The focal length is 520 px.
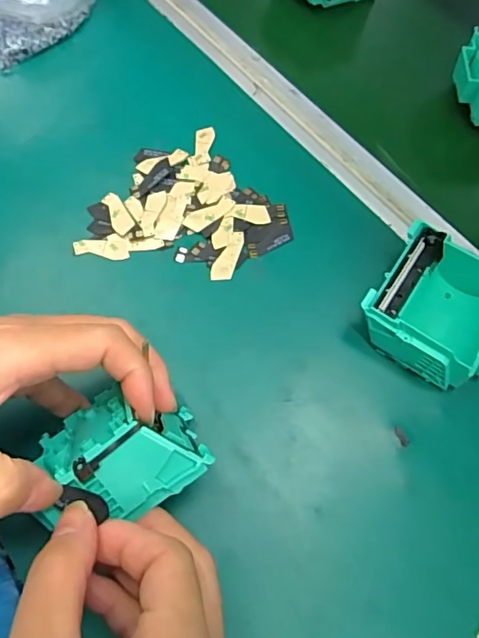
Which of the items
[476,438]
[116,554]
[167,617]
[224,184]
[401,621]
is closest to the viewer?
[167,617]

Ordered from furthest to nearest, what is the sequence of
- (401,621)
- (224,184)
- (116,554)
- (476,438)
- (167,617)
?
(224,184) > (476,438) > (401,621) > (116,554) > (167,617)

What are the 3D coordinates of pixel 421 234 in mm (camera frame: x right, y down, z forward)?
(110, -52, 313)

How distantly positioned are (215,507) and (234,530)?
0.050ft

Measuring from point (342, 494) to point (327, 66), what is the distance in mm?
339

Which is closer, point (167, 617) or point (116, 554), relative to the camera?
point (167, 617)

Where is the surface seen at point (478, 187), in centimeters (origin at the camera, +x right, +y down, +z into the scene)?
(17.9, -9.9, 38.7)

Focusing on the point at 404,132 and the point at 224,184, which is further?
the point at 404,132

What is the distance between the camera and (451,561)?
0.281 metres

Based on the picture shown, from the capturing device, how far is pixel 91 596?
22.1 centimetres

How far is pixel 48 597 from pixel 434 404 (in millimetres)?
228

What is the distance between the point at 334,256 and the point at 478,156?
15.8 cm

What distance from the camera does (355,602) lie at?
10.79 inches

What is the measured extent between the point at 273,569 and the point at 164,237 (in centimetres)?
20.8

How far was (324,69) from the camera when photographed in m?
0.427

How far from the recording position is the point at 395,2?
1.538 ft

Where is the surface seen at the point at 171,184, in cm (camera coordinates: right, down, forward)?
(-4.8, -9.6, 36.0)

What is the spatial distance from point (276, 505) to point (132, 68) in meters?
0.345

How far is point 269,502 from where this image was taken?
288 millimetres

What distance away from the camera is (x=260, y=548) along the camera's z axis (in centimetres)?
28.0

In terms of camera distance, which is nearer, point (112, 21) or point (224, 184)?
point (224, 184)

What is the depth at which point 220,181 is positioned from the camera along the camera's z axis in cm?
36.4

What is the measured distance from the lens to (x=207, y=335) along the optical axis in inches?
12.89
